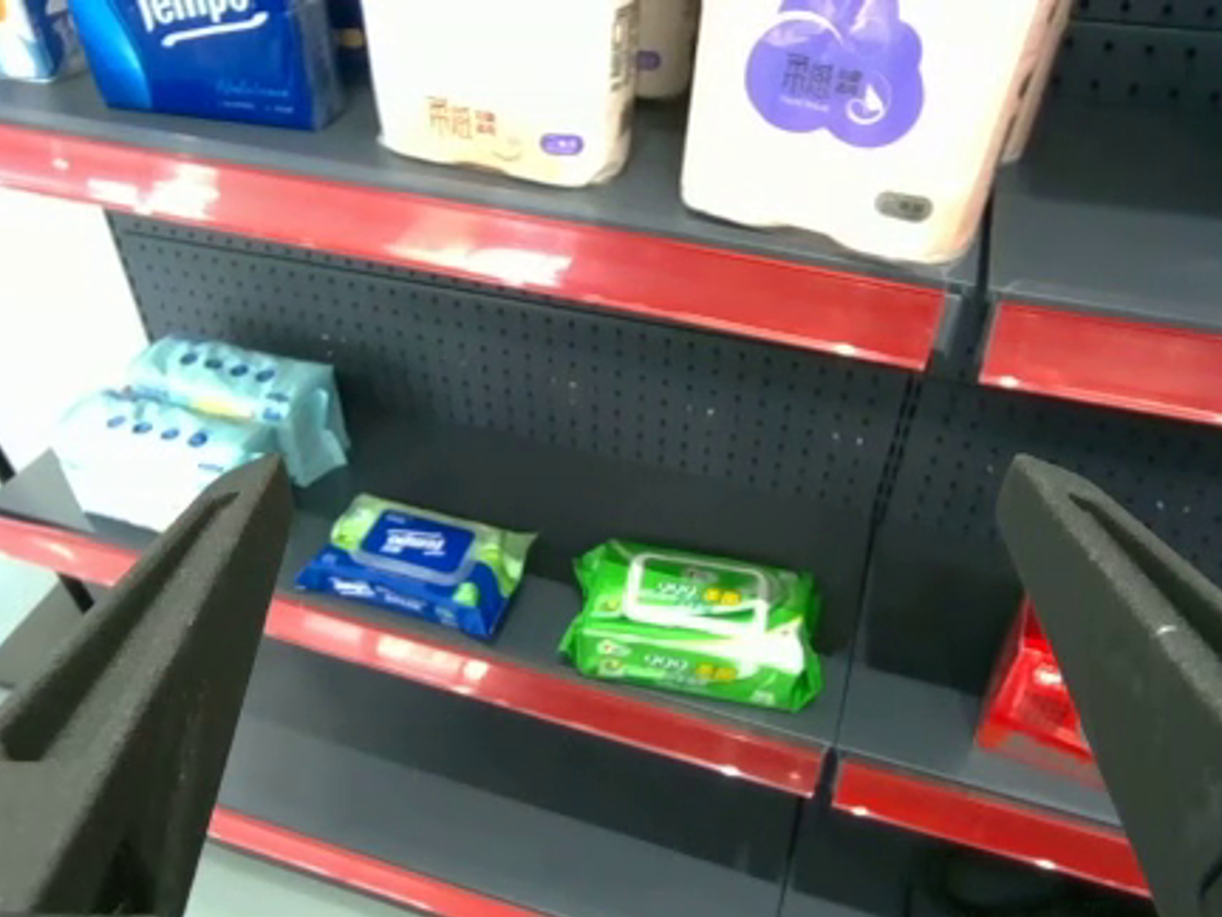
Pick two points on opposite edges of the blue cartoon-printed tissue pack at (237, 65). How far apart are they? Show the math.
True size ≈ 15.2 cm
Endpoints: (91, 65), (335, 65)
Size in pixels = 335 - 91 = 244 px
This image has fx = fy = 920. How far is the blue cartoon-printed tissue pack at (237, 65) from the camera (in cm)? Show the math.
Depth = focal length × true size / size in pixels = 920 × 15.2 / 244 = 57.3 cm
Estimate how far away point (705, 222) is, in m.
0.478
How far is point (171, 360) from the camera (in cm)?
86.5
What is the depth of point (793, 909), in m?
0.932
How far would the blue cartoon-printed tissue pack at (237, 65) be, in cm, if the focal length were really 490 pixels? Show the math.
Depth = focal length × true size / size in pixels = 490 × 15.2 / 244 = 30.5 cm
